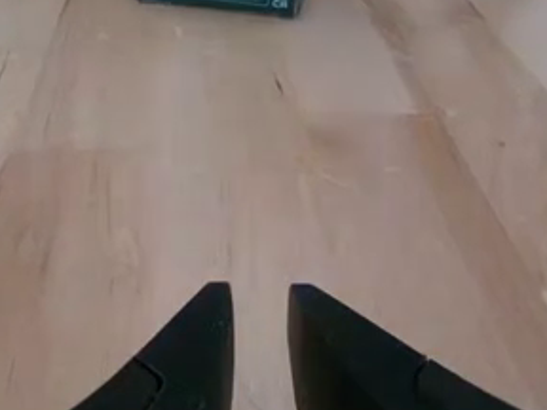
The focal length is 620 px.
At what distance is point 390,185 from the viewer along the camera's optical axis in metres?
0.183

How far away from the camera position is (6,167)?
17.5 cm

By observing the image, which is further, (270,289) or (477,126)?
(477,126)

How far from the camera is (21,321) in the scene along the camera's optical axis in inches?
5.26

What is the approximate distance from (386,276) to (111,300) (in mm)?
67

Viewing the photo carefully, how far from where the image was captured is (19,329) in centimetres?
13.2

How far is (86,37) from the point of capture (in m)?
0.243

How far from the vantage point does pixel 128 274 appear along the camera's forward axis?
5.82 inches

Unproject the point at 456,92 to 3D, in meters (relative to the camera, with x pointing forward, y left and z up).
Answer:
(0.229, -0.065, 0.040)

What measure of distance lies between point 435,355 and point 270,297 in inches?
1.51

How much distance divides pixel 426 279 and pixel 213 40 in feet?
0.459

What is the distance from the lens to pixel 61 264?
0.148 meters

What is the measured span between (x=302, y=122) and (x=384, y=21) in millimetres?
90

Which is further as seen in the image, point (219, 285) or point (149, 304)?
point (149, 304)

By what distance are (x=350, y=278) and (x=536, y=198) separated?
66 millimetres

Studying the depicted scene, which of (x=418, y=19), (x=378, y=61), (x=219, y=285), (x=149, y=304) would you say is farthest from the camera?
(x=418, y=19)

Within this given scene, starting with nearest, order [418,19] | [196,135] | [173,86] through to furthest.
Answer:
[196,135] → [173,86] → [418,19]

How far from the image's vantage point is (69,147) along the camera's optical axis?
185 millimetres

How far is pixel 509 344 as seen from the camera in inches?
5.60

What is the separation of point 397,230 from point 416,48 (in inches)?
4.39

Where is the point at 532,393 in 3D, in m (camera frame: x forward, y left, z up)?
(0.133, -0.053, -0.039)

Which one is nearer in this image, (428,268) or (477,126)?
(428,268)

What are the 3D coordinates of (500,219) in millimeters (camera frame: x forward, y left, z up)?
(175, -61, -4)
